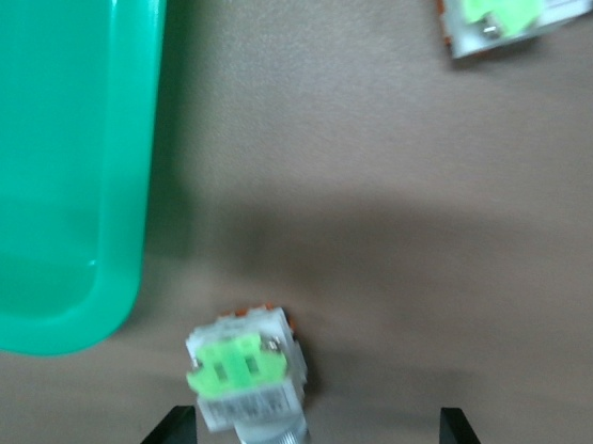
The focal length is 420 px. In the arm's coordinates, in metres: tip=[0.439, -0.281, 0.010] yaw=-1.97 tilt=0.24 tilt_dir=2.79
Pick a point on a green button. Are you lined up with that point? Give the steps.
Green button: pixel (249, 384)
Spot straight below the gripper: (321, 387)
Offset right in the picture ≈ -0.025 m
Offset up in the picture ≈ 0.020 m
Picture right, in the arm's axes = (cos(yaw), sin(yaw)) = (cos(-1.97), sin(-1.97)) = (-0.389, -0.921)
Picture up, in the arm's axes = (-sin(yaw), cos(yaw)) = (0.921, -0.389)
Move = offset right · picture right + offset up · picture up = -0.025 · (-0.389, -0.921) + 0.020 · (0.921, -0.389) = (0.028, 0.015) m
Goal = tip + move = (0.439, -0.281) + (0.028, 0.015) = (0.467, -0.266) m
Distance to move = √(0.028² + 0.015²) = 0.032 m
Lined up (within 0.02 m)? 0.032 ≥ 0.02, so no
